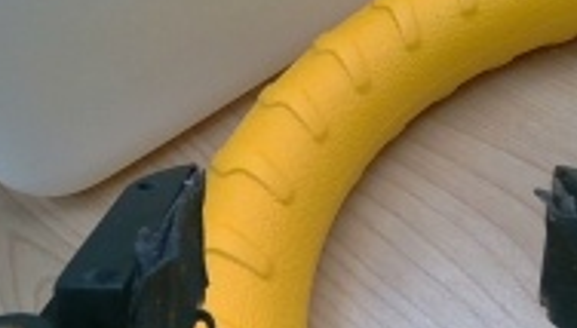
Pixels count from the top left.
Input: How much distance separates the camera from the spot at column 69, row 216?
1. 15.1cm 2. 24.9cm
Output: 2
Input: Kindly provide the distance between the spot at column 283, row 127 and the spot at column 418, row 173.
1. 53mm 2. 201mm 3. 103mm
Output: 1
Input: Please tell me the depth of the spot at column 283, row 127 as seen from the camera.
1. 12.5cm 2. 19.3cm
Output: 2
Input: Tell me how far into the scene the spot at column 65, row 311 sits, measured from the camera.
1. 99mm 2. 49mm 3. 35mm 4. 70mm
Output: 4
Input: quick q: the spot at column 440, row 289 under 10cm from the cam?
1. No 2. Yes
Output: 1
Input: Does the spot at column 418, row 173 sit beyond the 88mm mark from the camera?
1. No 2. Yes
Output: 2
